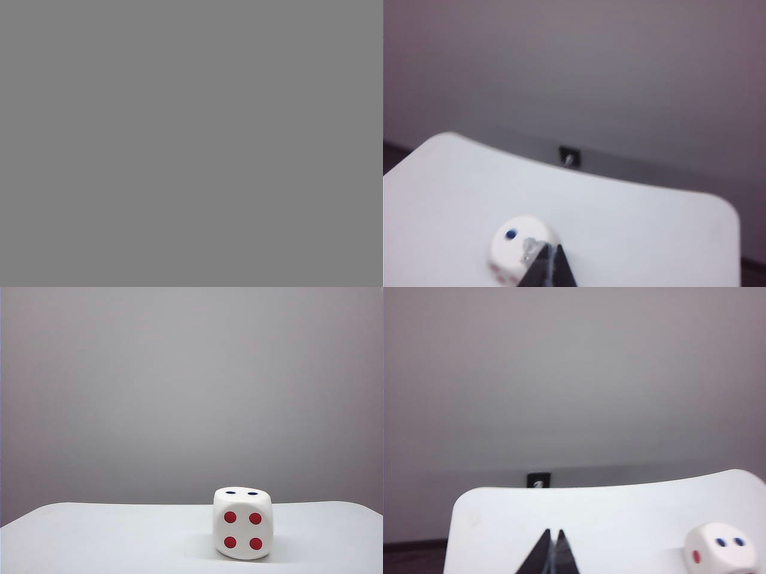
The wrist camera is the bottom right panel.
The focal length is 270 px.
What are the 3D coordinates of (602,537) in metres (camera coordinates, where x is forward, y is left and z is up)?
(0.497, -0.041, -0.194)

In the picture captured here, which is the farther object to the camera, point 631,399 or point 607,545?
point 631,399

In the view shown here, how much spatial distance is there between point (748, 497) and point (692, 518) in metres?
0.182

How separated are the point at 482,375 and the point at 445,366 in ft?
0.301

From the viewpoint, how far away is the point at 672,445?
1056 millimetres

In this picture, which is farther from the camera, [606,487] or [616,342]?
[616,342]

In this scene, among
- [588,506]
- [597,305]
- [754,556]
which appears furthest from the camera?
[597,305]

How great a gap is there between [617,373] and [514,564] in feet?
1.941

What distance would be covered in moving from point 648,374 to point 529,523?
582 mm

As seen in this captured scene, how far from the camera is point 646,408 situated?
0.925 meters

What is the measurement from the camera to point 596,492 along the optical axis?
1.931ft

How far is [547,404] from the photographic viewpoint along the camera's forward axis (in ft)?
2.743

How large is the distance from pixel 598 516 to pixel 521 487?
0.568 meters

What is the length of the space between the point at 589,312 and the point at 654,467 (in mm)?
676

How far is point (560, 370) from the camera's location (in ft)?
2.552

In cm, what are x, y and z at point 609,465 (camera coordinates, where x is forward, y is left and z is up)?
(105.4, -11.9, -13.1)

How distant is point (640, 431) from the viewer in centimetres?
98.4

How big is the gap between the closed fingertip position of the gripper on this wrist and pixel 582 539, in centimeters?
42.2

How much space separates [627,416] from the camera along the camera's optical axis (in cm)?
92.8

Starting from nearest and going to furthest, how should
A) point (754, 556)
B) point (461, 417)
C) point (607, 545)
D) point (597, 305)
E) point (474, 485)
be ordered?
point (754, 556) < point (607, 545) < point (597, 305) < point (461, 417) < point (474, 485)

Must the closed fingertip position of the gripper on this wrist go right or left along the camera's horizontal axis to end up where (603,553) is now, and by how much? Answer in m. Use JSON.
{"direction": "right", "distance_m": 0.049}

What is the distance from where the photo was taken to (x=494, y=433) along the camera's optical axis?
2.821 feet

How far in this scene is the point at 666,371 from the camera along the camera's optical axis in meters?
0.854

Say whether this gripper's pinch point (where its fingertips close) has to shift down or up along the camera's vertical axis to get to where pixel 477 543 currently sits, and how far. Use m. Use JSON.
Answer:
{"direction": "down", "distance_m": 0.148}

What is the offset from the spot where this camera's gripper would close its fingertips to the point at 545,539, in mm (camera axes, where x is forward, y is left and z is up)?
(-6, 2, 2)

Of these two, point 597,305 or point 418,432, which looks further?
point 418,432

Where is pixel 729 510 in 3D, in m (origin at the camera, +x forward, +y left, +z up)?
(0.598, -0.327, -0.175)
